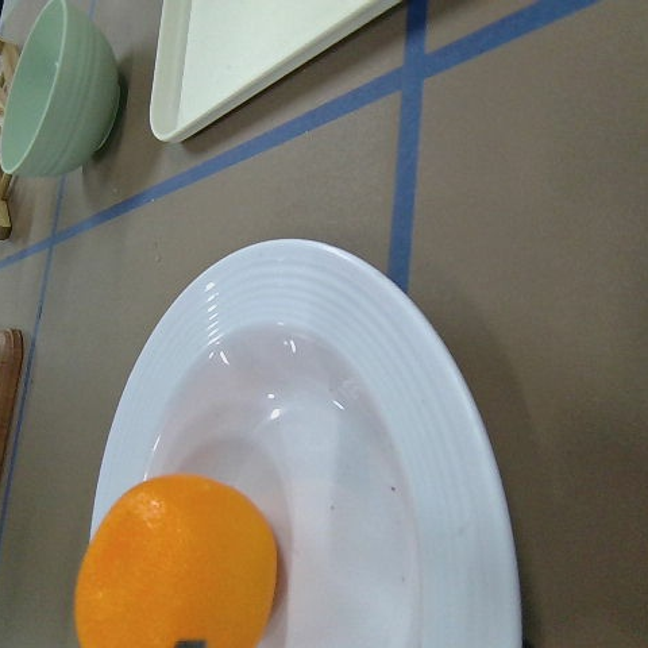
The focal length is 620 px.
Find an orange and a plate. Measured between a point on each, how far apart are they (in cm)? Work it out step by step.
Orange: pixel (178, 566), depth ≈ 21.1 cm
Plate: pixel (292, 381), depth ≈ 23.4 cm
Offset across the image ≈ 7.2 cm
Depth offset = 23.4 - 21.1 = 2.3 cm
Distance = √(offset across the image² + depth offset²) = √(7.2² + 2.3²) = 7.6 cm
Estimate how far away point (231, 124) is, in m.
0.34
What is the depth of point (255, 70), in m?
0.32
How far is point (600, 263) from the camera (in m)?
0.17
